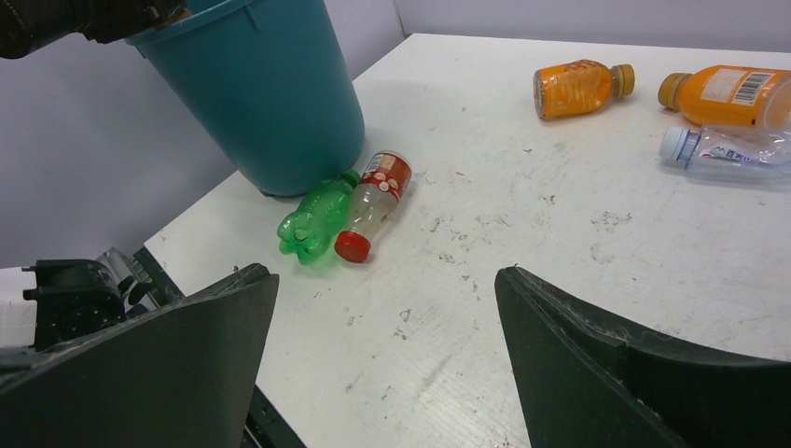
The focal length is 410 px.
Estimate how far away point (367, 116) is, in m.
0.718
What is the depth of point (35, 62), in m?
0.525
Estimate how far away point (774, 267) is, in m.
0.330
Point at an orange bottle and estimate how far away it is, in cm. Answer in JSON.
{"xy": [726, 95], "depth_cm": 40.8}
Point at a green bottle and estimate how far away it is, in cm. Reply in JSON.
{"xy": [309, 229], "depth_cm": 46.3}
